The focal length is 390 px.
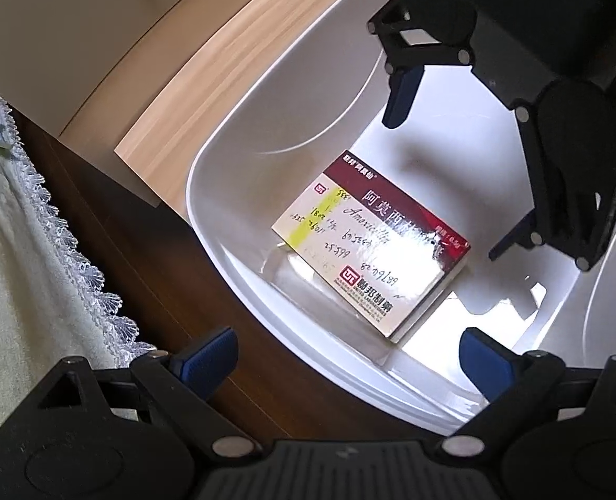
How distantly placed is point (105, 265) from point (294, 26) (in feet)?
1.807

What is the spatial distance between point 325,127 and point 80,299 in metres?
0.353

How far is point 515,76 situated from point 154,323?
0.596 meters

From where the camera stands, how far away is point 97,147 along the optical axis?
0.407 meters

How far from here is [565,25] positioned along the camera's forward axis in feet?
0.181

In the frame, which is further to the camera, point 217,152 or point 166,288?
point 166,288

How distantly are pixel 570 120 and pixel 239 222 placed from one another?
0.604 ft

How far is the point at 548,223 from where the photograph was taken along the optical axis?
0.143m

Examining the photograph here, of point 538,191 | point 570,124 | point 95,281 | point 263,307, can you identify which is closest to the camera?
point 570,124

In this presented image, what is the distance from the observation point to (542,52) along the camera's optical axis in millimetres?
65

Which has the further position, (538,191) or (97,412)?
(538,191)

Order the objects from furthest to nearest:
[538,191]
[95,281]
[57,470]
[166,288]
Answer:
[166,288] > [95,281] > [538,191] > [57,470]

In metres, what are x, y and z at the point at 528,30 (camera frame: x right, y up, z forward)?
(0.046, 0.047, 0.064)

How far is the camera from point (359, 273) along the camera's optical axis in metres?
0.215

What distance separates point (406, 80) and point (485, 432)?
0.191m

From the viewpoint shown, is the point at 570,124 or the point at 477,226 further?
the point at 477,226

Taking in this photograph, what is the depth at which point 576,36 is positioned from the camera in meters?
0.054

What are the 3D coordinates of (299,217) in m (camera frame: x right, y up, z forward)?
(-0.005, 0.019, 0.234)

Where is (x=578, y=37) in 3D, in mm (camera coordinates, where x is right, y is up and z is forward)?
(51, 41, 54)

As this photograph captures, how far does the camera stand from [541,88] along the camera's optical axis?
119mm

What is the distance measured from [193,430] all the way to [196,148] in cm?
34.0

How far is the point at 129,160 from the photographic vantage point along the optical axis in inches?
15.81

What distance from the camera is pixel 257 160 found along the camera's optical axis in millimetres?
238
